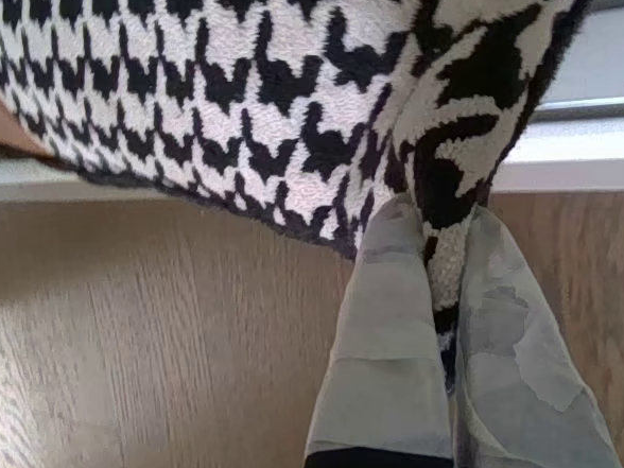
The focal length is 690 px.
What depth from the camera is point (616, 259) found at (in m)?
0.34

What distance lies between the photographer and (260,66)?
0.577 feet

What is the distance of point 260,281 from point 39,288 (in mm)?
249

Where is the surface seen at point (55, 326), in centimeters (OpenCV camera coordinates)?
(-22.4, 8.2, 62.1)

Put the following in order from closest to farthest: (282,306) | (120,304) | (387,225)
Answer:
1. (387,225)
2. (282,306)
3. (120,304)

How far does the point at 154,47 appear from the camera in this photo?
0.20m

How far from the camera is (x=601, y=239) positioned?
1.112ft

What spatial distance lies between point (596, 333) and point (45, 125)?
279mm

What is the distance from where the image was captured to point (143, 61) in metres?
0.20

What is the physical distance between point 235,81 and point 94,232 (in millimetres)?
409

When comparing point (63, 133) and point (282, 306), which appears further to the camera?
point (282, 306)

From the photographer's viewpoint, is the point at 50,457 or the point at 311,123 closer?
the point at 311,123

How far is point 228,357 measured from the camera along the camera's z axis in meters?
0.51

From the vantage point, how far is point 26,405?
67.6 centimetres

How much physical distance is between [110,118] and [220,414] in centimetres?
34.7

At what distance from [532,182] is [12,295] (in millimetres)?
510

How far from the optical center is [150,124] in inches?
8.46

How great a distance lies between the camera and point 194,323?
0.52m

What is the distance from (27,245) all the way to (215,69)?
48.5cm

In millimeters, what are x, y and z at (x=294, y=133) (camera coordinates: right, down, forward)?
(-4, -26, 176)

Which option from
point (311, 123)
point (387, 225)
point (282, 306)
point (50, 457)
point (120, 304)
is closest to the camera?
point (387, 225)

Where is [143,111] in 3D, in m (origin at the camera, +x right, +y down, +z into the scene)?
(-0.050, -0.037, 0.214)

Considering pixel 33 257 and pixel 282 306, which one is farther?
pixel 33 257
